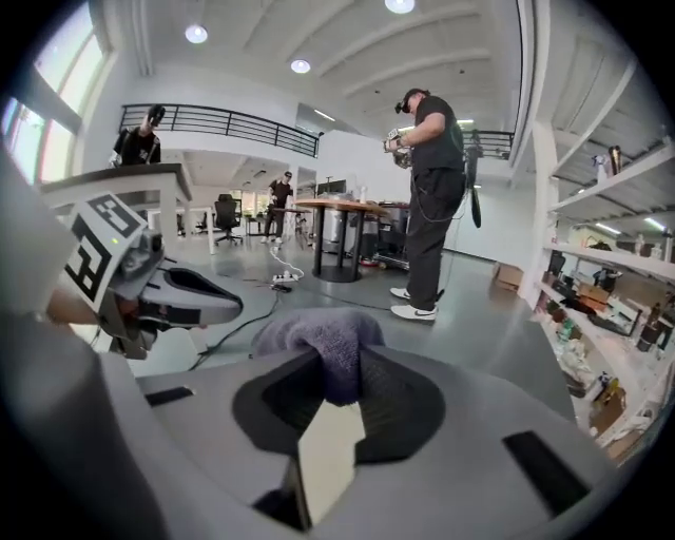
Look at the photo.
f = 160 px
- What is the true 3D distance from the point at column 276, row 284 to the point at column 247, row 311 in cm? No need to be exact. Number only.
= 45
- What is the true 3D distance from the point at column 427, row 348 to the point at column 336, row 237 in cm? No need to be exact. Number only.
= 214
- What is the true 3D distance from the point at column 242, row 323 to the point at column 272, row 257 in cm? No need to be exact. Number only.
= 153
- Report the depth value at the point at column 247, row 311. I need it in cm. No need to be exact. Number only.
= 91
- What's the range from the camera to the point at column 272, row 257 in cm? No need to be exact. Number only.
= 221
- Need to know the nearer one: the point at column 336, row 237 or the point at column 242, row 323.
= point at column 242, row 323
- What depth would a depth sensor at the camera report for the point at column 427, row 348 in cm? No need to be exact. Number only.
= 73
